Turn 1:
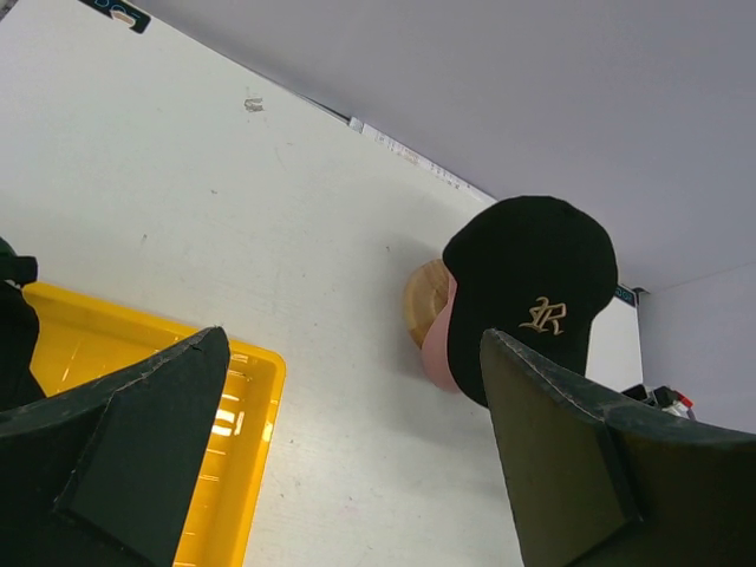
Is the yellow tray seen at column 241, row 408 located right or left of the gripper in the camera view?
left
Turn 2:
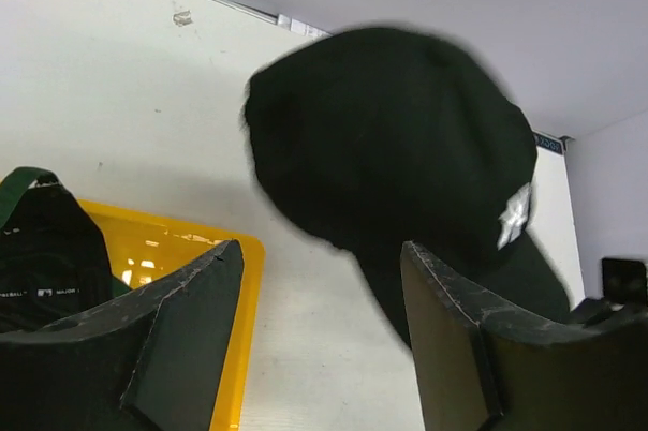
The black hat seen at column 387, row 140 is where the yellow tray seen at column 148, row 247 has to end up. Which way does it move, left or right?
right
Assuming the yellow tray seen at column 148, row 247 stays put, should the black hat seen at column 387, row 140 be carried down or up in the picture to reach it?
down
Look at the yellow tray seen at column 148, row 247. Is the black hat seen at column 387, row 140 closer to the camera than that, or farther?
closer
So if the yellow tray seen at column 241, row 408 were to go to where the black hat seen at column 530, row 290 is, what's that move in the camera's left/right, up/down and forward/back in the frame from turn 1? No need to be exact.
30 centimetres to the right, 12 centimetres up and 1 centimetre back
